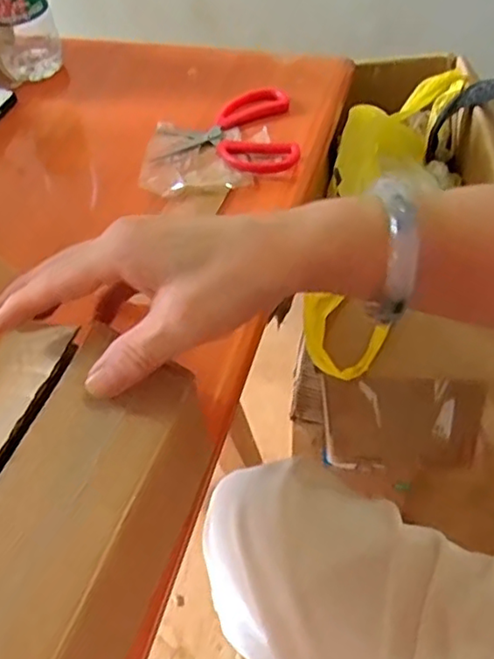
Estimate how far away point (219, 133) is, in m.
0.536
